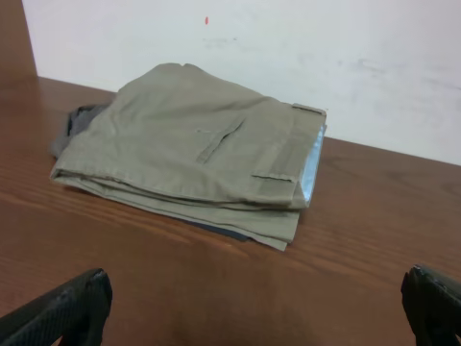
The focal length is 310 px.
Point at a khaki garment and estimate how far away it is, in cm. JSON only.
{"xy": [192, 150], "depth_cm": 36.9}
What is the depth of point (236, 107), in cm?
44.9
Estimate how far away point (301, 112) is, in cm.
45.8
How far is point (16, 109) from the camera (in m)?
0.512
